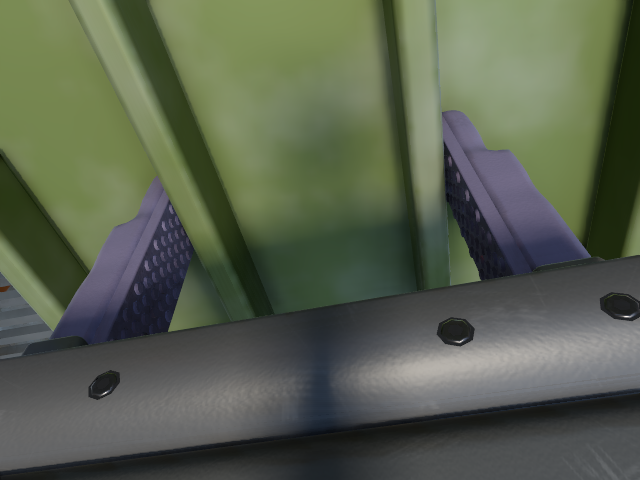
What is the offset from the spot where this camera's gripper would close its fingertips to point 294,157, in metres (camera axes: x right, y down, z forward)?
(-0.005, -0.003, -0.002)

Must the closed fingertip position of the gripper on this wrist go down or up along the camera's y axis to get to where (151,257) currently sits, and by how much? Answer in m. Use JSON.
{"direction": "down", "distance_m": 0.029}

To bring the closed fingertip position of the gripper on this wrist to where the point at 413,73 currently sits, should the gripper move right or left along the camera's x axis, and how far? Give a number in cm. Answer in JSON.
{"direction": "right", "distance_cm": 2.6}

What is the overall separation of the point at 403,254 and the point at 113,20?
0.121m

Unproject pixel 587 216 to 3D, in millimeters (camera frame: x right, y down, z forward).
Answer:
(98, -9, 165)

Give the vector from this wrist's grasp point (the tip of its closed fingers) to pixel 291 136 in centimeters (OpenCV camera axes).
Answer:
(-0.6, -0.9, -0.7)

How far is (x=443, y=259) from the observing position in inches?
5.72

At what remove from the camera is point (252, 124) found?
0.141 metres

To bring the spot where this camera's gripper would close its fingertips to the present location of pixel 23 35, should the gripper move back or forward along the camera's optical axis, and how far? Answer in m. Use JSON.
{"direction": "back", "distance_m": 0.027}

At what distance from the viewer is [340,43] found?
127 millimetres

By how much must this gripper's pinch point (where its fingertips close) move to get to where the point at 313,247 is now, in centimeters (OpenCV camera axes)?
(0.1, 2.7, 2.1)

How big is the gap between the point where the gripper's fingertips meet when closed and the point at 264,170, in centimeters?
1.5

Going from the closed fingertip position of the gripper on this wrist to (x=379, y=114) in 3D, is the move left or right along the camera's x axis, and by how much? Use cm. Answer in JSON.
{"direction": "right", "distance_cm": 2.2}

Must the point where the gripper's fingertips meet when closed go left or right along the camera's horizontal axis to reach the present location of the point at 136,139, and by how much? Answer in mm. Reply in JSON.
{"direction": "left", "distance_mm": 55}

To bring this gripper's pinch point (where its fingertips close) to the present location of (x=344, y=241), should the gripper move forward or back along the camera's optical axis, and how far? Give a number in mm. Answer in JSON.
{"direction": "forward", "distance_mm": 20}

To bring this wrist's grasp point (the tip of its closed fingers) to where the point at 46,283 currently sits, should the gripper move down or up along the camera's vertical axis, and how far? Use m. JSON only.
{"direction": "down", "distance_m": 0.039}

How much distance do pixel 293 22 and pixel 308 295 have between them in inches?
4.14

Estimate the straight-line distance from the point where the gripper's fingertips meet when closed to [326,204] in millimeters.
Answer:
16

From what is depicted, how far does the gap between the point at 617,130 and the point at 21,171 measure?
0.626ft

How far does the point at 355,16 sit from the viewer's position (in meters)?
0.123
